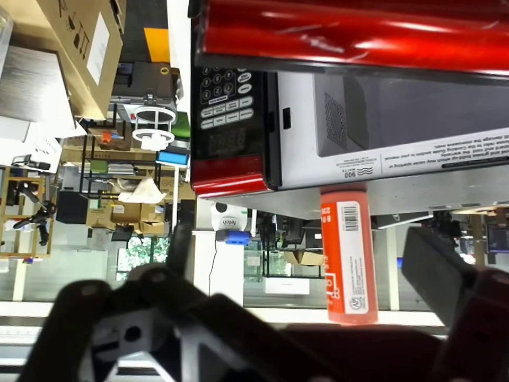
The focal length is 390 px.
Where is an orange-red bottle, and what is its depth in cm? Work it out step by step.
Position in the image: (349, 257)
Opposite edges: (325, 256), (373, 252)
Size in the image = sqrt((373 - 325)**2 + (256 - 252)**2) = 48 px
True size ~ 4.7 cm
Depth = focal length * true size / size in the image = 390 * 4.7 / 48 = 38.2 cm
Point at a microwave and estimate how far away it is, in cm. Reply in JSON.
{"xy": [230, 178], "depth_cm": 41.2}
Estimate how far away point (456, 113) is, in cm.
34.2
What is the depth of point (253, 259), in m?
4.701
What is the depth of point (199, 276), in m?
3.921
